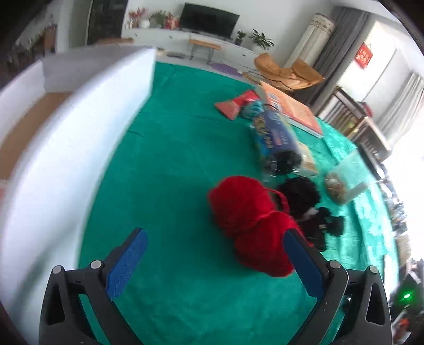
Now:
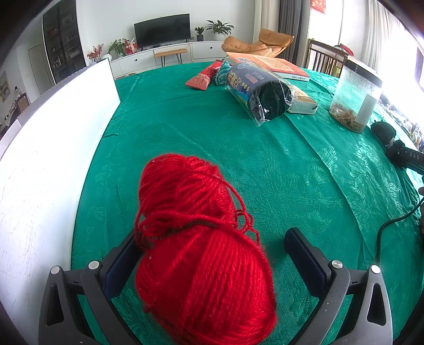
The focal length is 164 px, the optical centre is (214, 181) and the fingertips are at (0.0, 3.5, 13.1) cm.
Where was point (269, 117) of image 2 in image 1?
[275, 174]
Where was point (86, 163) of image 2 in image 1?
[109, 156]
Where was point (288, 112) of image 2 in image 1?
[292, 173]
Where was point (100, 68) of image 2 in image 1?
[146, 58]
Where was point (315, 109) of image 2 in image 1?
[314, 176]
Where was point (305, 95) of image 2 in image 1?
[312, 161]
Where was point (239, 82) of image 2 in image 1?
[265, 134]
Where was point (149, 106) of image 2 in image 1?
[177, 115]
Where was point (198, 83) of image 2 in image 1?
[228, 110]
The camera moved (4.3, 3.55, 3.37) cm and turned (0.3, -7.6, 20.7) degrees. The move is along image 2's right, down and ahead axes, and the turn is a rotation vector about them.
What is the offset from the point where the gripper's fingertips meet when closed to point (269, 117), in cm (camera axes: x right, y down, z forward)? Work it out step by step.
Match in image 1: (275, 174)
Lens distortion: too large to triangulate
Depth ≈ 19.1 cm
Right of the camera ≈ 7.0 cm
Down from the camera ≈ -8.3 cm
Offset = (right, down, depth) - fingertips = (7.0, -8.3, 19.1) - (0.0, 3.5, 13.1) = (7.0, -11.8, 6.0) cm
Between the fingers? no
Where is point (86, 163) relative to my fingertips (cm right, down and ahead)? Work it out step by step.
Match in image 1: (109, 156)
Lens distortion: too large to triangulate
Depth ≈ 14.7 cm
Right of the camera ≈ -15.0 cm
Down from the camera ≈ -2.1 cm
Offset = (right, down, depth) - fingertips = (-15.0, -2.1, 14.7) - (0.0, 3.5, 13.1) = (-15.0, -5.6, 1.6) cm
Between the fingers? no
